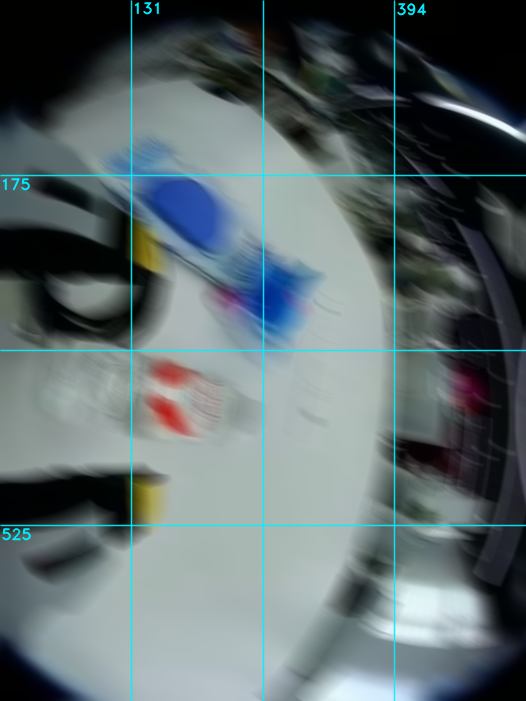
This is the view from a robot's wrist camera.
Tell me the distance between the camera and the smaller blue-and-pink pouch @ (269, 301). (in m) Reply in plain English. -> The camera is 0.25 metres from the smaller blue-and-pink pouch @ (269, 301).
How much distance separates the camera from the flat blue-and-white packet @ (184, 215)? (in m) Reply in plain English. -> Maybe 0.19 metres.
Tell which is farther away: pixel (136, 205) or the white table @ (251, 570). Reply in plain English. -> The white table @ (251, 570) is further away.
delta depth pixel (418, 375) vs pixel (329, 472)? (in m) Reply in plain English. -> My estimate is 0.51 metres.
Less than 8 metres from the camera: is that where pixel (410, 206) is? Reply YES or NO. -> YES
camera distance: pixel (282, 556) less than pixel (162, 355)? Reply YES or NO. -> NO
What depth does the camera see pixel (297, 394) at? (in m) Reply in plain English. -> Its depth is about 0.33 metres.
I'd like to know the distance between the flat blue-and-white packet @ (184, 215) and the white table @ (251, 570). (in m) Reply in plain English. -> Roughly 0.46 metres.
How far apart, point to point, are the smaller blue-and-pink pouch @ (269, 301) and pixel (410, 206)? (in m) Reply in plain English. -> That's roughly 5.80 metres.
